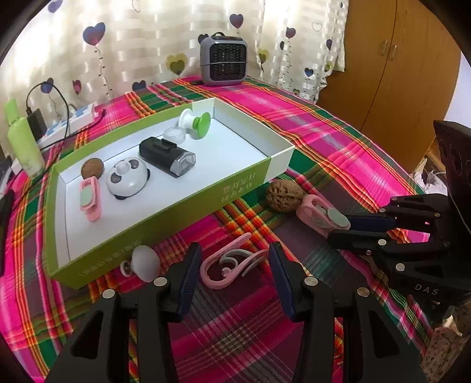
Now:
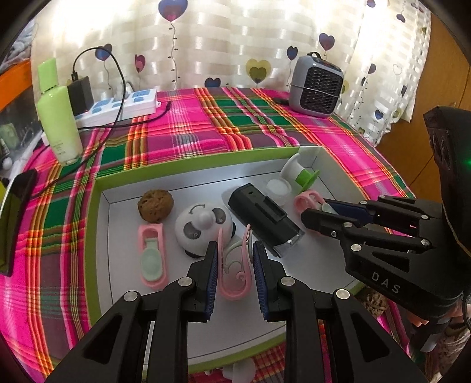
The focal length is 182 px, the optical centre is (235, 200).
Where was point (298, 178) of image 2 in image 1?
[193, 124]
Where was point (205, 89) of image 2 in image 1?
[132, 92]
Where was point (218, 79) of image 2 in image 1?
[143, 82]
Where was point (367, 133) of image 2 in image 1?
[302, 92]
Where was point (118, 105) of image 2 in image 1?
[65, 123]
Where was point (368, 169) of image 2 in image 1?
[282, 109]
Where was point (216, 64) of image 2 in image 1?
[138, 69]
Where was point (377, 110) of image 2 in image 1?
[306, 69]
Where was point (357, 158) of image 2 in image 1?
[269, 104]
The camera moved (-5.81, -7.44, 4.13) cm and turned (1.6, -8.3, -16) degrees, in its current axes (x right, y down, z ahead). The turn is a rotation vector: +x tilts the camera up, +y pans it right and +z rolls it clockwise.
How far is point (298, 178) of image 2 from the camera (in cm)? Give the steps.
Match in image 1: (193, 124)
Lens distortion: too large to triangulate
Depth ≈ 17.1 cm
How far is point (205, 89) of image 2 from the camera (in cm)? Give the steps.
Match in image 1: (132, 92)
Lens distortion: too large to triangulate
Depth ≈ 35.5 cm
